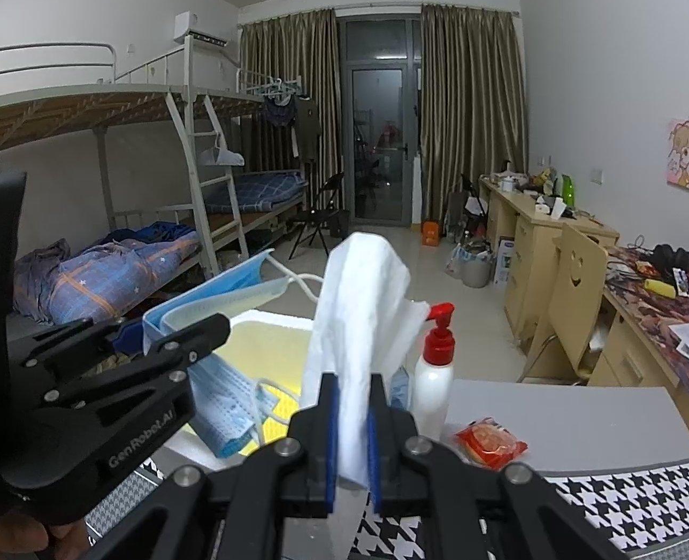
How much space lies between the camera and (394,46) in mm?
3008

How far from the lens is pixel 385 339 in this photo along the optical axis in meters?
0.14

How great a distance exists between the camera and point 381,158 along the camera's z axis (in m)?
3.61

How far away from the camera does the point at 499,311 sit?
2.02 m

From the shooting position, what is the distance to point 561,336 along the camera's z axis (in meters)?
1.00

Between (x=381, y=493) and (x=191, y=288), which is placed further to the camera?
(x=191, y=288)

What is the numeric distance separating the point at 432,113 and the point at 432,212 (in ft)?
3.65

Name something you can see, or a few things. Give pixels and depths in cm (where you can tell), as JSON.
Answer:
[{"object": "houndstooth cloth", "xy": [618, 491]}, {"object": "red snack packet", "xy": [492, 440], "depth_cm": 31.1}, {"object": "box", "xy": [265, 322], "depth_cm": 30.7}, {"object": "folded white tissue", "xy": [358, 320], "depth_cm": 13.0}]

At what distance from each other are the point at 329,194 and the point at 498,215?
5.820 feet

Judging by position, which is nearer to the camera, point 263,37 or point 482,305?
point 482,305

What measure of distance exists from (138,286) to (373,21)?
3669 mm

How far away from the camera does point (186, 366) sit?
0.14 meters

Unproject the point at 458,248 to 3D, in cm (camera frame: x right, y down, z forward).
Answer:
(87.2, -24.5, 241.6)

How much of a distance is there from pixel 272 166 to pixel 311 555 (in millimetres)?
3920

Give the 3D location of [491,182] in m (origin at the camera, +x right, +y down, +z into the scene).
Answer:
(1.327, -0.904, 2.674)

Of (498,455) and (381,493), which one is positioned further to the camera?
(498,455)

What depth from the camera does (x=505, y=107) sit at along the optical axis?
2.85m

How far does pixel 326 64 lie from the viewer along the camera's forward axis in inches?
122.13
